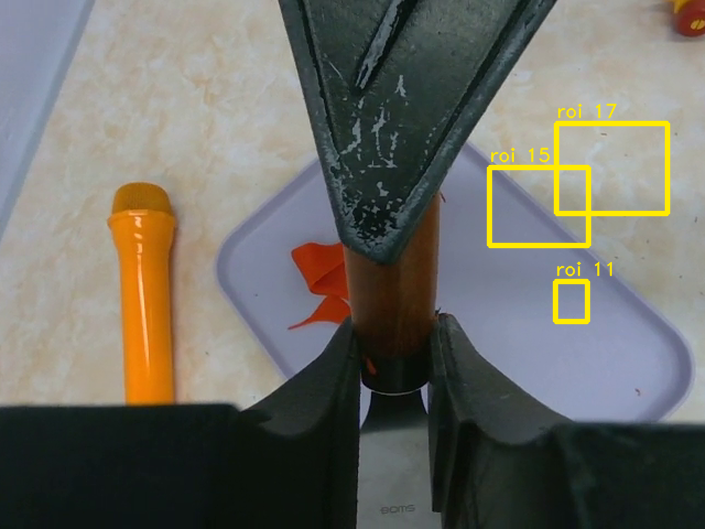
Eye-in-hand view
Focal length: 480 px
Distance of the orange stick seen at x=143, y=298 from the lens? 15.1 in
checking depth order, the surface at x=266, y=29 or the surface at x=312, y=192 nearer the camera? The surface at x=312, y=192
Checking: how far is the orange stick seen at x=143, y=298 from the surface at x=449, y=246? 9.3 in
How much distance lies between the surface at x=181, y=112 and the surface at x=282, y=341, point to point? 9.7 in
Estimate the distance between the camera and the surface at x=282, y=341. 14.6 in
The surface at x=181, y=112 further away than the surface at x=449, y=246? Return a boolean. True
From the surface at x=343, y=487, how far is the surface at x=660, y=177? 13.4 in
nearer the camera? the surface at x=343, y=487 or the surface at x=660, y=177 The surface at x=343, y=487
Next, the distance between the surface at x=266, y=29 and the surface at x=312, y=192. 7.3 in
